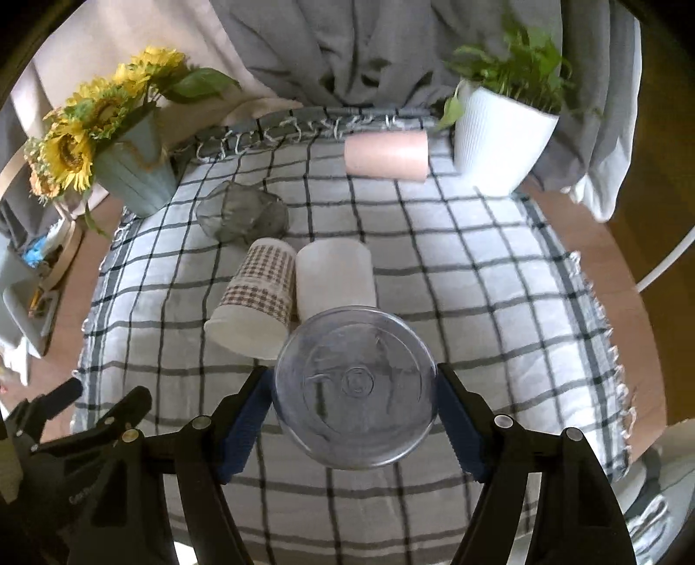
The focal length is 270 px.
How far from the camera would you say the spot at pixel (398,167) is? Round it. 0.30 m
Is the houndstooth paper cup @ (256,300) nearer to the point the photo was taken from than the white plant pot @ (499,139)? yes
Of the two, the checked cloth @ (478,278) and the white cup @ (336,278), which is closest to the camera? the white cup
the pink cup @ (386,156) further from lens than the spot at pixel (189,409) yes
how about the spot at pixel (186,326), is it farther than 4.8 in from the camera yes
